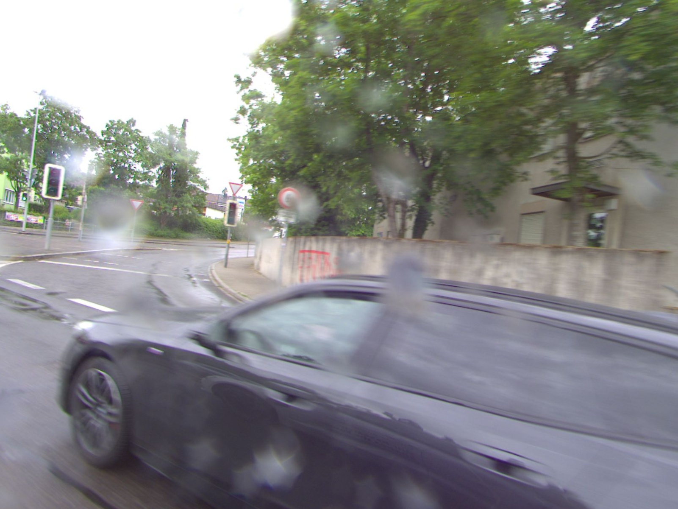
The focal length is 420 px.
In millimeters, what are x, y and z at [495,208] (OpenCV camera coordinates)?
(6174, -1725, 16145)

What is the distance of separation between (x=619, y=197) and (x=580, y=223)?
3.80 m

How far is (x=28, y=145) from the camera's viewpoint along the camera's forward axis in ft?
152

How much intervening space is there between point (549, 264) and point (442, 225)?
1476 cm

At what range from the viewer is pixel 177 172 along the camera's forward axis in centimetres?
5862

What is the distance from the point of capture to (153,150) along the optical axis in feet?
188

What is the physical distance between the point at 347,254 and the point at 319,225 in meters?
8.80

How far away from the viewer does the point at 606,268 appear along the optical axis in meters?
6.76

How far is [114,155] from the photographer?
48.2 m

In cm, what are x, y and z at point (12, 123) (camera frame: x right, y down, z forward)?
(-3316, -1277, 4543)

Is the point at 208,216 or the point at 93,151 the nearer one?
the point at 93,151

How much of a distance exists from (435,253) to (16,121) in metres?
52.7

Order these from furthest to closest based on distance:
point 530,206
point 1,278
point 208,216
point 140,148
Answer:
point 208,216, point 140,148, point 530,206, point 1,278

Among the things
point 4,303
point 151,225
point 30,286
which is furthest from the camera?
point 151,225

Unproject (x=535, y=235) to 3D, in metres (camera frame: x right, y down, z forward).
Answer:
(7.27, -0.69, 15.02)

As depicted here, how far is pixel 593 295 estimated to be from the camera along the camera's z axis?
688 cm

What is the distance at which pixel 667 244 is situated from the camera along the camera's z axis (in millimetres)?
10079

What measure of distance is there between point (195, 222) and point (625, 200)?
58334 mm

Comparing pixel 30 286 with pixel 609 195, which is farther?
pixel 609 195

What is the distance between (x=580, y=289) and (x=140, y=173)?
5311 centimetres

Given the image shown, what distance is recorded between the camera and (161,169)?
5800 centimetres

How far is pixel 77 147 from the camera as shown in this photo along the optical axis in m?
49.9

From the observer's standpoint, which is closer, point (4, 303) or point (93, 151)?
point (4, 303)
